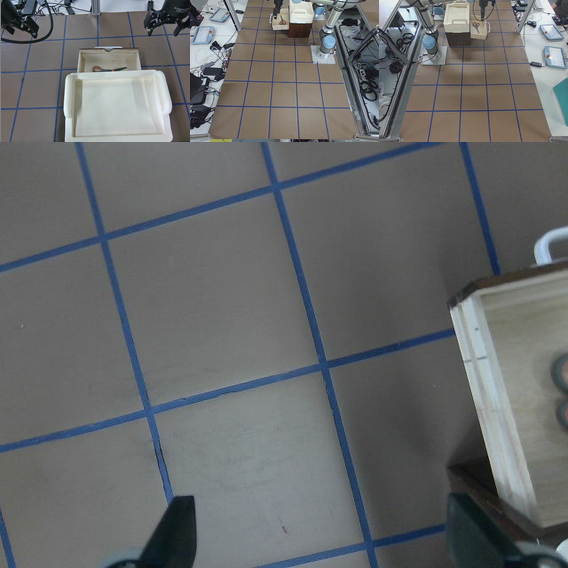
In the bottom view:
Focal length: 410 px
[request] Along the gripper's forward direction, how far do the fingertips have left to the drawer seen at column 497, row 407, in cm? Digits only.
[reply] 21.1
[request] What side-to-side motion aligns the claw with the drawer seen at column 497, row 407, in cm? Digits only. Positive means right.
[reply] +17.9
